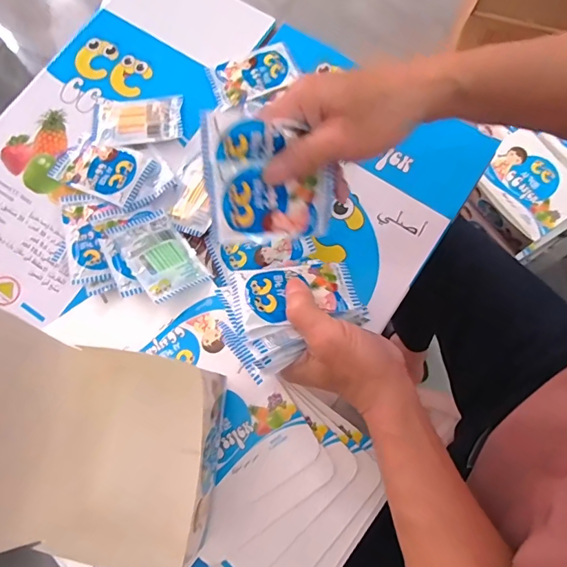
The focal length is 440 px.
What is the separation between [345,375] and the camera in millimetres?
332

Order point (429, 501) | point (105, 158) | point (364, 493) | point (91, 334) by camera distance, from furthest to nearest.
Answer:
point (105, 158)
point (91, 334)
point (364, 493)
point (429, 501)

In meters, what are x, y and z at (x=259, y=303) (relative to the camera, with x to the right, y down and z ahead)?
(-0.019, 0.016, 0.354)

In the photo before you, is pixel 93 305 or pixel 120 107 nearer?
pixel 93 305

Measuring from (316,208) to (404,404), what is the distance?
0.572 ft

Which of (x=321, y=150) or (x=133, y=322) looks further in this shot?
(x=133, y=322)

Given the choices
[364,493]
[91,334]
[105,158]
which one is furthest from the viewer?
[105,158]

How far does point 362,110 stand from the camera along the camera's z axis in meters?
0.31

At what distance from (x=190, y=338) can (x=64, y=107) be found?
1.061ft

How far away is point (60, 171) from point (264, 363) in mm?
337

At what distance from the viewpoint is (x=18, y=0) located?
1669mm

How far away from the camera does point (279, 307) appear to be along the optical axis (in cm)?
35.5

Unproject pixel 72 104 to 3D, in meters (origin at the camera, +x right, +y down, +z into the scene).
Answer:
(-0.245, -0.207, 0.532)

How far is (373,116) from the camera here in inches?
12.39

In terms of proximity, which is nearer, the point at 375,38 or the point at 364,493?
the point at 364,493

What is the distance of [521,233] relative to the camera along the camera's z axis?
24.28 inches

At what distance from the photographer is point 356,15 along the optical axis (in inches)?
52.63

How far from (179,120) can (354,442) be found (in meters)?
0.39

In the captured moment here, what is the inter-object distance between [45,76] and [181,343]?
1.214 feet

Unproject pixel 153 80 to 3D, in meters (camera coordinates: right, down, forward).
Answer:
(-0.154, -0.238, 0.541)

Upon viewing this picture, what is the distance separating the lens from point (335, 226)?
484mm

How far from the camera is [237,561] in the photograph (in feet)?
1.20

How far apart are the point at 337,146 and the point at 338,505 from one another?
0.30 metres
